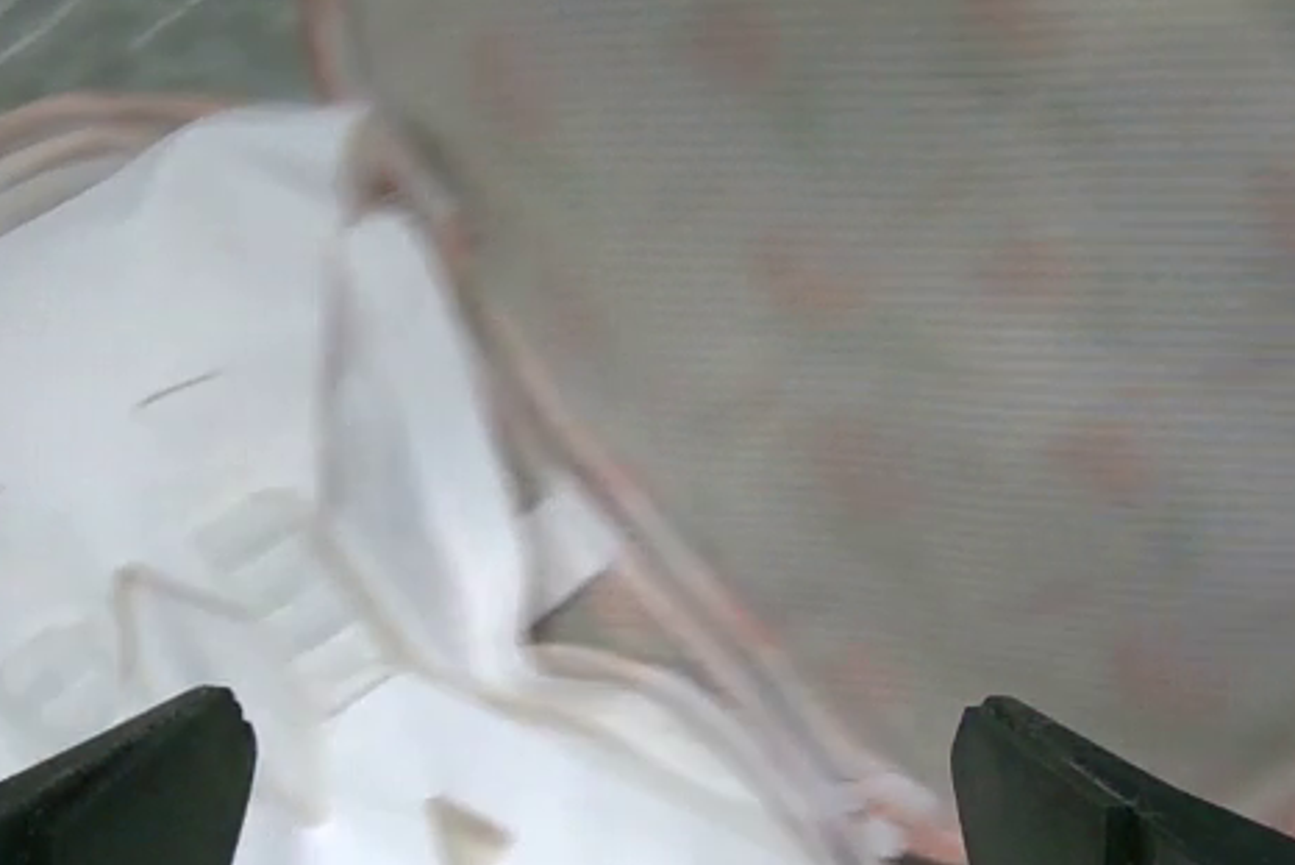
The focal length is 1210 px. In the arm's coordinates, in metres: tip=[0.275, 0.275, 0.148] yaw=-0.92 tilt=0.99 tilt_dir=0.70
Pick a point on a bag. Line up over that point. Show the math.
Bag: at (365, 855)
Spot straight below the gripper: (656, 718)
Offset right in the image ≈ -0.059 m
Offset up in the image ≈ -0.028 m
Image right, in the arm's axes = (cos(yaw), sin(yaw)) = (cos(-0.92), sin(-0.92)) = (0.606, -0.796)
Image up, in the arm's axes = (-sin(yaw), cos(yaw)) = (0.796, 0.606)
Move = offset right × image right + offset up × image up = -0.059 × (0.606, -0.796) + (-0.028) × (0.796, 0.606) = (-0.058, 0.030) m
Target = tip + move = (0.275, 0.275) + (-0.058, 0.030) = (0.217, 0.305) m
Length of the move = √((-0.058)² + 0.030²) = 0.065 m
Already lined up (within 0.02 m)? 0.065 ≥ 0.02, so no
